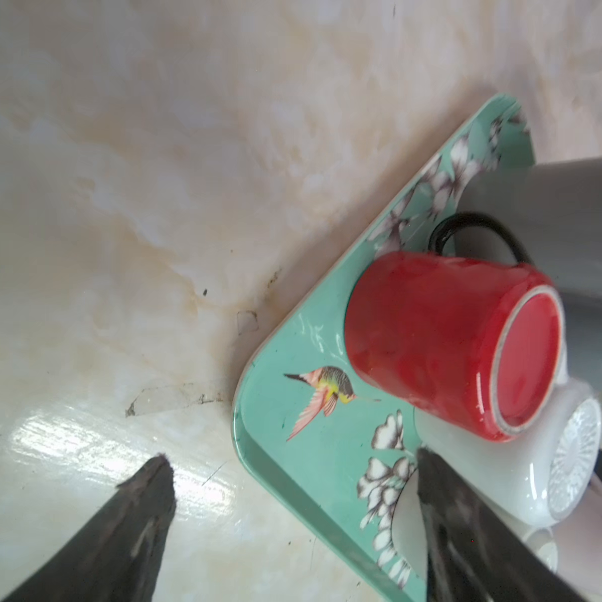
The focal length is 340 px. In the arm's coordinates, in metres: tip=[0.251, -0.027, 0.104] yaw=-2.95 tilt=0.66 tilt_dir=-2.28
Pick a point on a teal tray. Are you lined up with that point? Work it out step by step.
Teal tray: at (334, 473)
Where the gripper would land if it went straight down: (199, 383)
Gap right in the image ≈ 0.091 m
Gap up in the image ≈ -0.076 m
Image right, in the arm's axes = (cos(yaw), sin(yaw)) = (cos(-2.95), sin(-2.95)) = (-0.982, -0.190)
Image up, in the arm's axes = (-sin(yaw), cos(yaw)) = (0.190, -0.982)
Move = gap right * image right + gap up * image up = 0.091 * (-0.982, -0.190) + (-0.076) * (0.190, -0.982) = (-0.104, 0.057) m
Goal = tip + move = (0.251, -0.027) + (-0.104, 0.057) = (0.147, 0.030) m
Length of the move = sqrt((-0.104)^2 + 0.057^2) = 0.119 m
Lined up (within 0.02 m)? 0.119 >= 0.02, so no
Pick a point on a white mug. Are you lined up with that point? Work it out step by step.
White mug: at (532, 473)
Where the gripper would land if it went straight down: (199, 383)
Gap right in the image ≈ 0.156 m
Gap up in the image ≈ -0.051 m
Image right, in the arm's axes = (cos(yaw), sin(yaw)) = (cos(-2.95), sin(-2.95)) = (-0.982, -0.190)
Image up, in the arm's axes = (-sin(yaw), cos(yaw)) = (0.190, -0.982)
Move = gap right * image right + gap up * image up = 0.156 * (-0.982, -0.190) + (-0.051) * (0.190, -0.982) = (-0.163, 0.020) m
Goal = tip + move = (0.251, -0.027) + (-0.163, 0.020) = (0.088, -0.007) m
Length of the move = sqrt((-0.163)^2 + 0.020^2) = 0.164 m
Lined up (within 0.02 m)? 0.164 >= 0.02, so no
